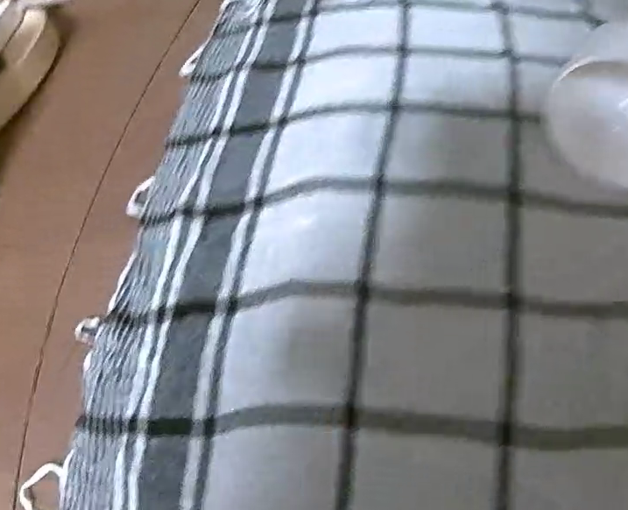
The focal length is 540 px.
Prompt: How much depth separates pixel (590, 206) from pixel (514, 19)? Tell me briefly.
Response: 0.081 meters more distance.

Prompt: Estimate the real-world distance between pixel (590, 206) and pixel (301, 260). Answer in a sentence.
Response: That's roughly 0.134 meters.

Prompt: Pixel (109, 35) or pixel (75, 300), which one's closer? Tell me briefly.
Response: Pixel (75, 300), it seems.

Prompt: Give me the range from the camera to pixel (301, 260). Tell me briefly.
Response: About 0.242 meters.

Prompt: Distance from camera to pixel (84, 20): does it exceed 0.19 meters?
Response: Yes

